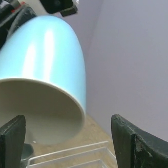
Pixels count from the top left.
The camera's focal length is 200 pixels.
The mug at column 41, row 74 within 100 millimeters of the fingers' ends? Return a boolean.
true
